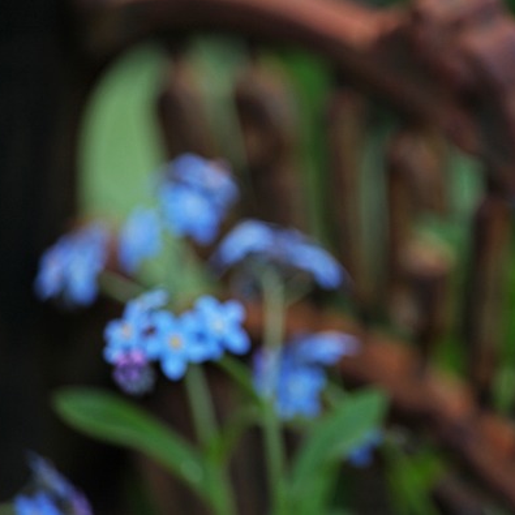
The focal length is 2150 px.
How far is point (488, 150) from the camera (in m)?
0.458
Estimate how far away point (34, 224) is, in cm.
57.1
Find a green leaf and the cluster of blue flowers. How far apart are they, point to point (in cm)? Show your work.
Green leaf: pixel (131, 430), depth ≈ 42.7 cm
Cluster of blue flowers: pixel (142, 230), depth ≈ 46.7 cm
Gap in the image plane ≈ 4.0 cm
Depth gap = 46.7 − 42.7 = 4.0 cm
Total distance = √(gap in the image plane² + depth gap²) = √(4.0² + 4.0²) = 5.7 cm
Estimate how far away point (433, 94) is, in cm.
46.8
